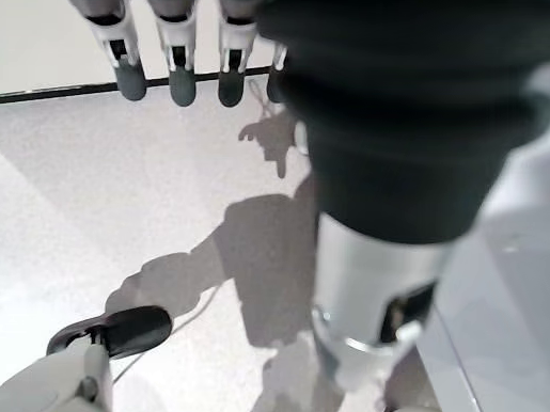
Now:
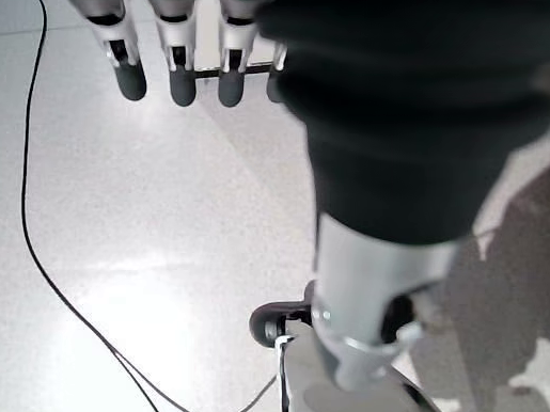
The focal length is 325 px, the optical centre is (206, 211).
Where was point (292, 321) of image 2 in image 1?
[79, 339]
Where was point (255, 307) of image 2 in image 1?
[56, 332]
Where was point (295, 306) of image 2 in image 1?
[91, 322]
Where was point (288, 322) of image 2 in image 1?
[75, 341]
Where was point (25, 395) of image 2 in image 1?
out of view
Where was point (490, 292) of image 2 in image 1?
[247, 273]
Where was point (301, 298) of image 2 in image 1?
[99, 313]
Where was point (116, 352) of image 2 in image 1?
out of view
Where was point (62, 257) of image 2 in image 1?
out of view
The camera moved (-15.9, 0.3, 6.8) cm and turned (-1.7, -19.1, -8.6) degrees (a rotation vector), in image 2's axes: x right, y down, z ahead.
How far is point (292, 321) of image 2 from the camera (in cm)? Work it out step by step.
Same point in image 1: (79, 339)
Lens distortion: small
Without the rotation = (79, 339) rotated by (1.7, 19.1, 8.6) degrees = (178, 308)
Parallax in x = 178 - 292 = -114 px
Pixels from centre = 178 - 206 = -28 px
Depth = (focal length * move right - pixels from centre * move ahead) / parallax = (325 * (-15.9) - (-28) * 6.8) / (-114) = (-5167.5 - (-190.4)) / (-114) = -4977.1 / (-114) = 43.7 cm
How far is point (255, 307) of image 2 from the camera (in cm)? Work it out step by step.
Same point in image 1: (56, 332)
Lens distortion: small
Without the rotation = (56, 332) rotated by (1.7, 19.1, 8.6) degrees = (161, 297)
Parallax in x = 161 - 255 = -94 px
Pixels from centre = 161 - 206 = -45 px
Depth = (focal length * move right - pixels from centre * move ahead) / parallax = (325 * (-15.9) - (-45) * 6.8) / (-94) = (-5167.5 - (-306)) / (-94) = -4861.5 / (-94) = 51.7 cm
